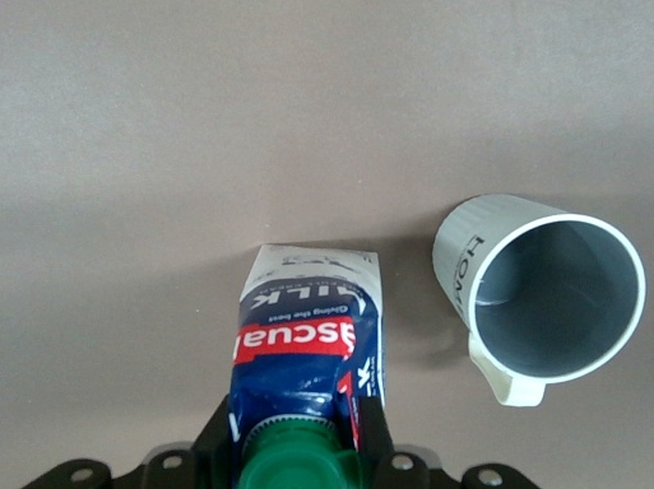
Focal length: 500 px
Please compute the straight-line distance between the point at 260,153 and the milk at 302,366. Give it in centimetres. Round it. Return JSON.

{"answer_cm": 19}

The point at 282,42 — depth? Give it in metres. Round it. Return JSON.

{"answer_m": 0.29}

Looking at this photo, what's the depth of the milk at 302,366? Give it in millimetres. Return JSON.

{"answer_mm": 148}

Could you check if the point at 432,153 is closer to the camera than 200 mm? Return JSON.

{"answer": false}

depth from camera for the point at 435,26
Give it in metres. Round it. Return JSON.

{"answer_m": 0.29}

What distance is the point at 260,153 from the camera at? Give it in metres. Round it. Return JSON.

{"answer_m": 0.30}

